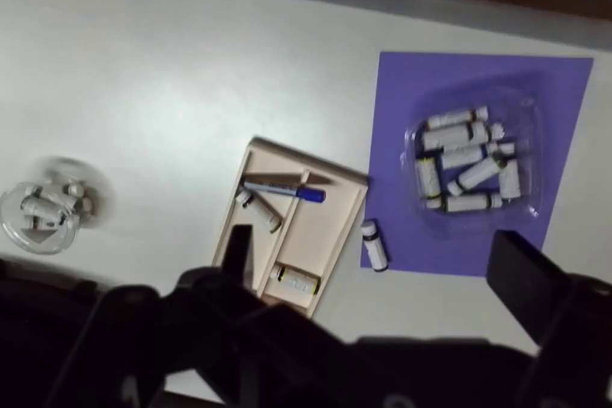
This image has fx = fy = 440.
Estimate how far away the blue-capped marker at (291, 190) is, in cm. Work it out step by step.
Real size: about 12.2 cm
Endpoints: (243, 181), (325, 197)
Size in the image = sqrt((325 - 243)^2 + (197 - 181)^2) = 84 px
Depth = focal length * real size / size in the image = 440 * 12.2 / 84 = 63.9 cm
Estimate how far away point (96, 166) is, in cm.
68.4
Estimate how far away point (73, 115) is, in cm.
65.7
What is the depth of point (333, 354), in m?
0.084
